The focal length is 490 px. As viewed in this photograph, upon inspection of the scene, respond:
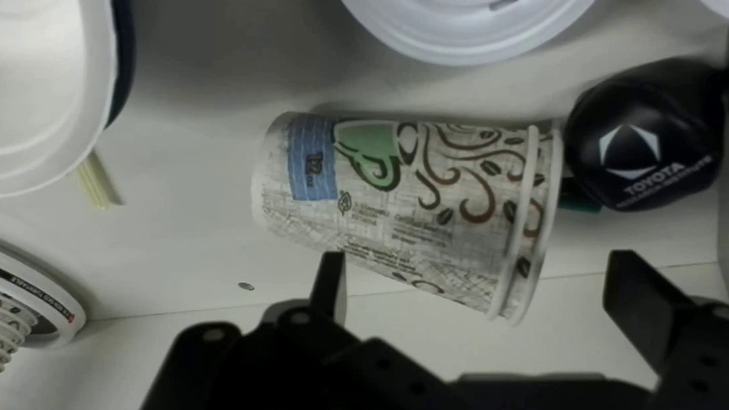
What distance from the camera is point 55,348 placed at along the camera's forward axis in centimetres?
54.2

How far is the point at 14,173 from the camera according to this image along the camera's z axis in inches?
6.07

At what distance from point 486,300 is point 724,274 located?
0.556 feet

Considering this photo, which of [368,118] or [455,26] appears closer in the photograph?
[455,26]

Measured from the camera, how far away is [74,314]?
1.616 feet

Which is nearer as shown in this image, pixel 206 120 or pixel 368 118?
pixel 368 118

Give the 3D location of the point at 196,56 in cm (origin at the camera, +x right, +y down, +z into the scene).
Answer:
(-7.8, -6.9, 23.0)

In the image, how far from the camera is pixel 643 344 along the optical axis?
13.3 centimetres

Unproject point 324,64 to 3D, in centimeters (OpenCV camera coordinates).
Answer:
(-1.8, -6.3, 21.9)

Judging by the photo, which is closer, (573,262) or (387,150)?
(387,150)

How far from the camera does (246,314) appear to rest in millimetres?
449

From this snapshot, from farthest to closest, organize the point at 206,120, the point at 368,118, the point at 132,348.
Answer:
the point at 132,348 → the point at 206,120 → the point at 368,118

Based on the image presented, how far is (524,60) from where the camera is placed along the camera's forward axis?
198 millimetres

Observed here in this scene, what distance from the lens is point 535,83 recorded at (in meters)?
0.21

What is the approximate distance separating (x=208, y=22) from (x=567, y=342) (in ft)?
0.88

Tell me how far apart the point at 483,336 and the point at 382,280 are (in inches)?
3.35

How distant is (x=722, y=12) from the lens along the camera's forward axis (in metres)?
0.15

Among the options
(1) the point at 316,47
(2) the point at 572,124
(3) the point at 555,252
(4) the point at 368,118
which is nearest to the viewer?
(2) the point at 572,124

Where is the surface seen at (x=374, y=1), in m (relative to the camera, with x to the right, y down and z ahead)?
(0.004, -0.071, 0.169)

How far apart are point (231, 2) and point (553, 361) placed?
0.27 m

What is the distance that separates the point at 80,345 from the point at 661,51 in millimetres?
593

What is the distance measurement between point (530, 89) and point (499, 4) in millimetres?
51

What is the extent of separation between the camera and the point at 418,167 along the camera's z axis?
19.9cm
